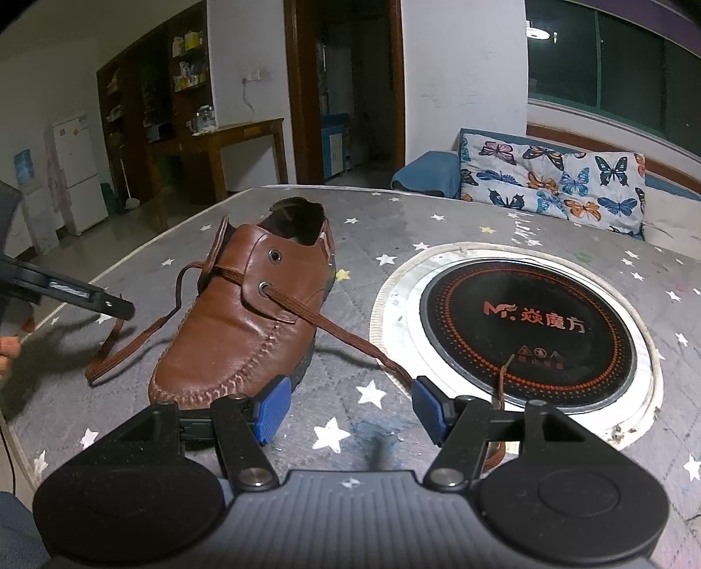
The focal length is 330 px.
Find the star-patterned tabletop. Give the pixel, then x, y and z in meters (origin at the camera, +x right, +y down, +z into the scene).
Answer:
(394,219), at (0.069, -0.133, 0.496)

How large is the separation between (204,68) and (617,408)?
3.46 m

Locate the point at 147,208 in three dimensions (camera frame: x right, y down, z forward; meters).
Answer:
(-2.440, -1.146, 3.231)

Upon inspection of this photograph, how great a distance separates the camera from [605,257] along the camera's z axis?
0.39 metres

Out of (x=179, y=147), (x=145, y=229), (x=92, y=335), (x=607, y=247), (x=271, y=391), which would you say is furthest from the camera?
(x=145, y=229)

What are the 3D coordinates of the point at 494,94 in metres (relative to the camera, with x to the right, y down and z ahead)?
(0.862, -1.262, 1.518)

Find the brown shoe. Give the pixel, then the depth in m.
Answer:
[246, 324], 0.217 m

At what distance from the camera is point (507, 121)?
158.5 cm

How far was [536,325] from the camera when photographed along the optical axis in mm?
278

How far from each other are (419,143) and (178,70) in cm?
253.2

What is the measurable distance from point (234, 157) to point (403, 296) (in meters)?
2.76

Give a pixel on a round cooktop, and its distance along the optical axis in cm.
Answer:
(526, 324), 28.1 cm

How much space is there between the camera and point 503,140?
1.51 metres

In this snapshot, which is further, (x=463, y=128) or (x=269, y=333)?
(x=463, y=128)

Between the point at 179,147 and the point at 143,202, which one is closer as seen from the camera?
the point at 179,147

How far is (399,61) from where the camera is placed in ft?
5.30

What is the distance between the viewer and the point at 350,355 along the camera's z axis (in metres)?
0.26

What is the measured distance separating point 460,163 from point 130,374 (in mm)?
1829

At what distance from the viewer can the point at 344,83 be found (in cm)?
344.4

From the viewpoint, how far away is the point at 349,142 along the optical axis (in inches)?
137.93
